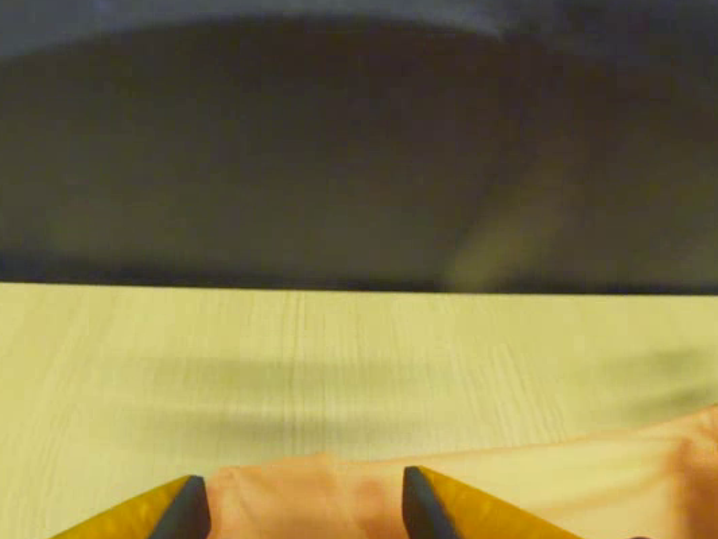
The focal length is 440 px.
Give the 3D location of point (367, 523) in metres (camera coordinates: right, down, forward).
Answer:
(0.007, 0.128, 0.162)

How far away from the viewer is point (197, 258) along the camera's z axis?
25.1cm

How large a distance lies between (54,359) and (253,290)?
0.472 ft

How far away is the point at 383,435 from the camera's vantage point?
0.682 ft

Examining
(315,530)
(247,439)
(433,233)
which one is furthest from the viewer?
(433,233)

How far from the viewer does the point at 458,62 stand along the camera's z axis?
18.1cm

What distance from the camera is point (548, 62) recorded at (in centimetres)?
18.2

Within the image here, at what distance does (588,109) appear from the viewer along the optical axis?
0.658 feet

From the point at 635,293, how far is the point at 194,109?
365mm

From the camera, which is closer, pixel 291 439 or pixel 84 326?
pixel 291 439

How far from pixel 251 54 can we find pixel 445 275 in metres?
0.193

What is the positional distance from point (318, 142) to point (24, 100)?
0.165 m

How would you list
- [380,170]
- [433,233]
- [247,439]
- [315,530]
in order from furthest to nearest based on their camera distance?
1. [433,233]
2. [380,170]
3. [247,439]
4. [315,530]

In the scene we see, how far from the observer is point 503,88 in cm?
19.2

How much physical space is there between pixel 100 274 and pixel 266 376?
14.1 centimetres

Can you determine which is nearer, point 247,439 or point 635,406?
point 247,439

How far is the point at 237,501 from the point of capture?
0.163 m

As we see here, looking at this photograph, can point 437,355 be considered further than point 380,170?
Yes

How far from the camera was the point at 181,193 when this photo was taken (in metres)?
0.219

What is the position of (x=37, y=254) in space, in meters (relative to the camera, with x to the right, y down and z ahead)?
(-0.217, -0.015, 0.233)

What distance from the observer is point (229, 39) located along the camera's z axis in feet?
0.536

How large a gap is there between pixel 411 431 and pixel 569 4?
26.5 centimetres

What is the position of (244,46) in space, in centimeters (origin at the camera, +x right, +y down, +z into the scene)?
(-4.8, -11.6, 16.7)
